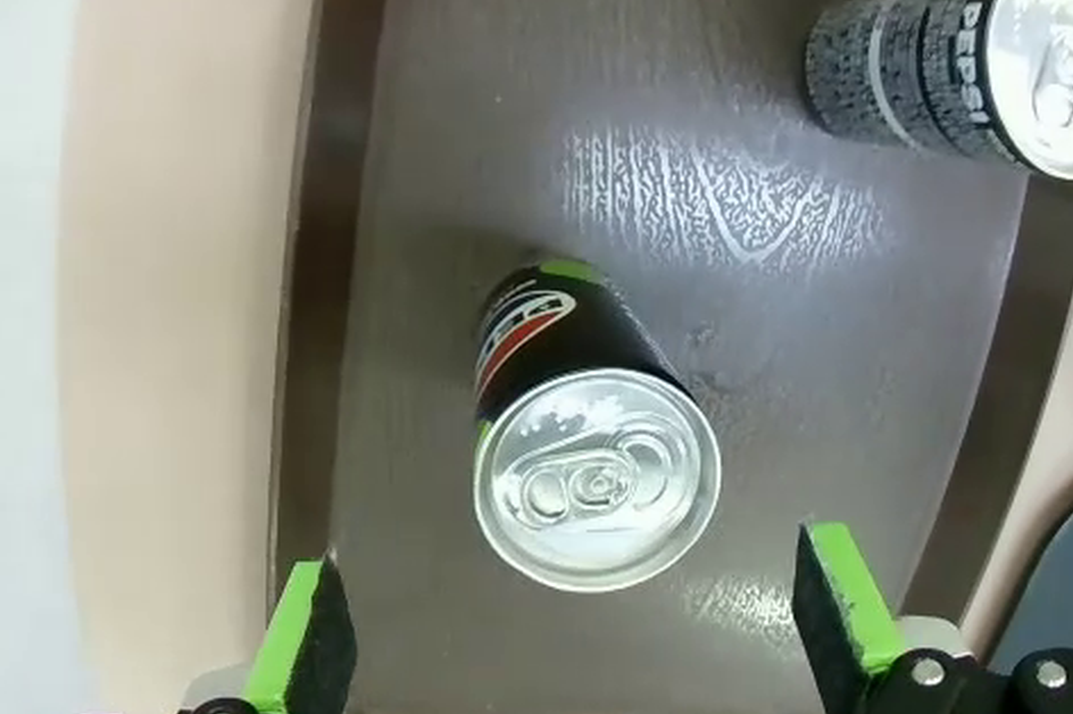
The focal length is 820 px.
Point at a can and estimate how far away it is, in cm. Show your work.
Location: (599, 460)
Opposite edges: (480, 426), (710, 426)
Span in the image = 710 - 480 = 230 px
Physical span: about 4.7 cm
Distance = focal length * physical span / span in the image = 820 * 4.7 / 230 = 16.8 cm
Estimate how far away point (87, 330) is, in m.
0.275
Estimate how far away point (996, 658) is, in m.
0.337
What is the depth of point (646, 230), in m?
0.272
